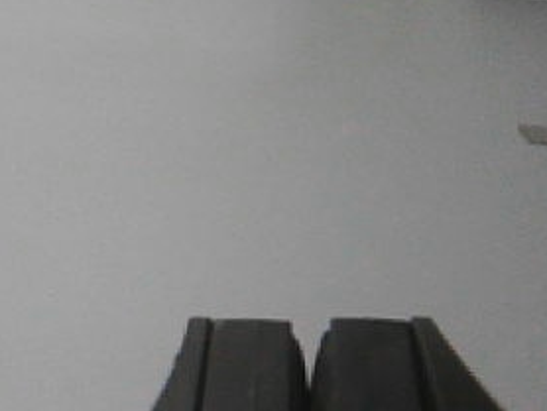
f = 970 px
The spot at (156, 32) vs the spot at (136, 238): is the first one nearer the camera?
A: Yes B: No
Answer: B
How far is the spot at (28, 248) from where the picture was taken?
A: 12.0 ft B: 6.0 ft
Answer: B
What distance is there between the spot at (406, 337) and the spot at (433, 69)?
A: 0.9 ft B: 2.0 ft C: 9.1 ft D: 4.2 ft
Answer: C
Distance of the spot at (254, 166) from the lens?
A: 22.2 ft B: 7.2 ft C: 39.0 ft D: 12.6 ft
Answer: B
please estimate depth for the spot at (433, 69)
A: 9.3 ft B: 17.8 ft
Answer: A
